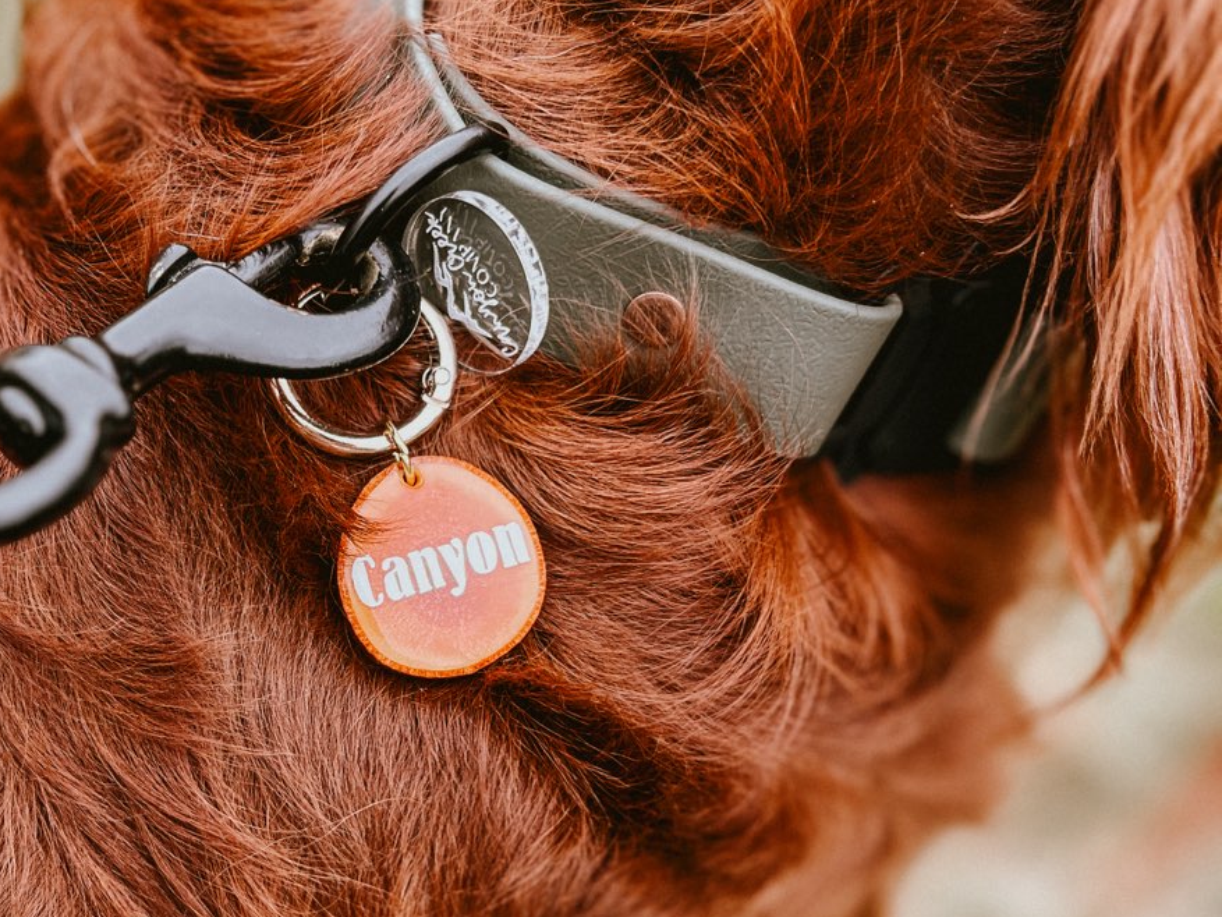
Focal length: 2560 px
Question: the round dog tag at 441,569, width
Answer: 32 millimetres

